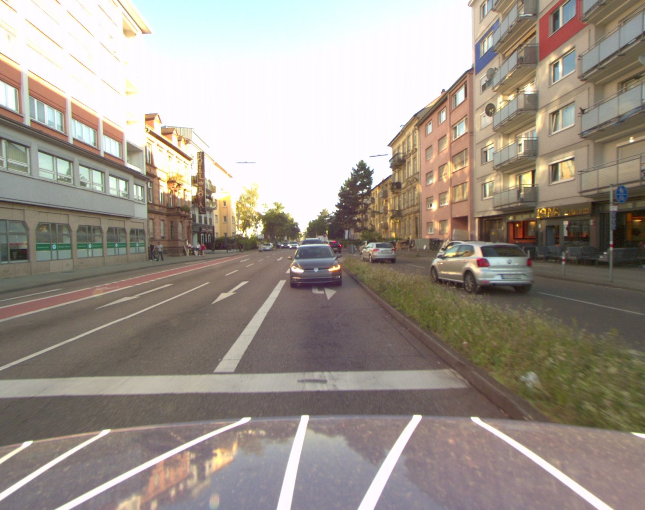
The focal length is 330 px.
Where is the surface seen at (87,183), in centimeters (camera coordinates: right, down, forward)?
(-1651, -503, 2234)

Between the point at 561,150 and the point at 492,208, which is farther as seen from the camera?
the point at 492,208

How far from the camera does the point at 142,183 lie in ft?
100.0

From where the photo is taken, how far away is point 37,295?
12429 millimetres

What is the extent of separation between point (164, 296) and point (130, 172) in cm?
2122

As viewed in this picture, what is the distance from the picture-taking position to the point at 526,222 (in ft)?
80.6

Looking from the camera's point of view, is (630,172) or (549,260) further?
(549,260)

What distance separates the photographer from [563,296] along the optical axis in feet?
32.7

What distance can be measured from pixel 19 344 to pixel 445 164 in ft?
117

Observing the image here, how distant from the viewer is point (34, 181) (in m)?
17.6

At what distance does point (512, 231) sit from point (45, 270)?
3060 centimetres

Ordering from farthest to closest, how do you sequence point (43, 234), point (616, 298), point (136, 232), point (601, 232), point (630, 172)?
point (136, 232) > point (43, 234) > point (601, 232) > point (630, 172) > point (616, 298)

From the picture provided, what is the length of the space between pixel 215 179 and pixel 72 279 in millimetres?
41978

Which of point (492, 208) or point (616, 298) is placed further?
point (492, 208)

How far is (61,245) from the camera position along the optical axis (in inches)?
793

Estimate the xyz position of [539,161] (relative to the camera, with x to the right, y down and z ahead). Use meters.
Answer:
(13.06, -5.68, 20.78)

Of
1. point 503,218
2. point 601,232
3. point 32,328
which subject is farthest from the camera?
point 503,218

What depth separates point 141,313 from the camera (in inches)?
332

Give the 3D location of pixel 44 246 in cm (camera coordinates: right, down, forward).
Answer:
(-1648, -49, 1872)

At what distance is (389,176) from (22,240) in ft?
158

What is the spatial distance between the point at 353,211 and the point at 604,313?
53.2 meters

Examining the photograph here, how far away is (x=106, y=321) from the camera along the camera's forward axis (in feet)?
25.4

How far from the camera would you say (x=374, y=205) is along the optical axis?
69.3 metres
